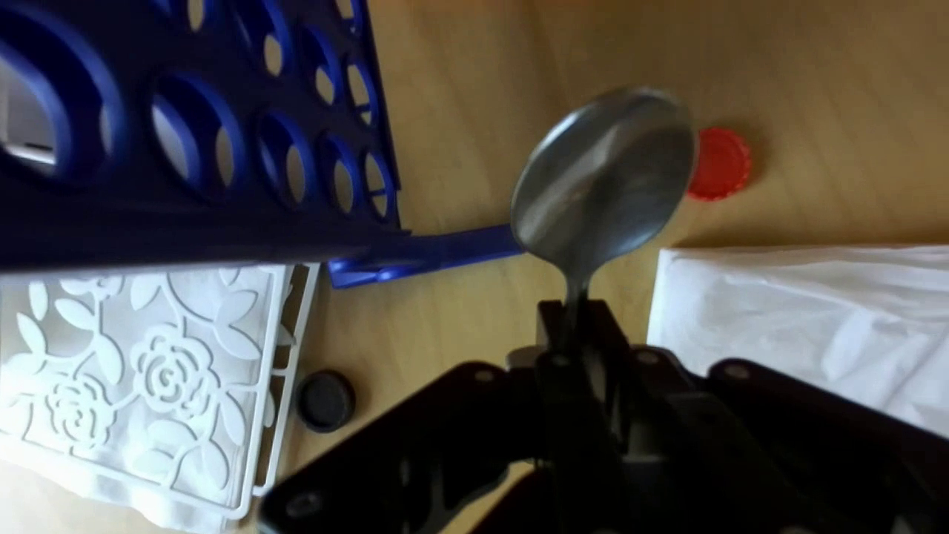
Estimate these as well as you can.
quick check: the upright blue rack seen at (245, 215) or the red disc seen at (720, 163) closer to cam?
1: the upright blue rack 2: the red disc
Answer:
1
1.7 in: is the black cap seen at (325, 401) wider than that?
1: No 2: Yes
Answer:
1
How distant is the metal spoon seen at (608, 178) from the white rose-patterned holder seen at (170, 371)?
1: 14.9 in 2: 24.1 in 3: 9.2 in
Answer:
3
